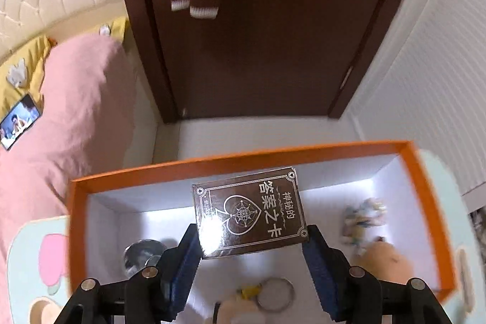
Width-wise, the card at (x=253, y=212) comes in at 4.9 centimetres.
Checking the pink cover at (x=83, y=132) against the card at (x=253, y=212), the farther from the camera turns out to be the pink cover.
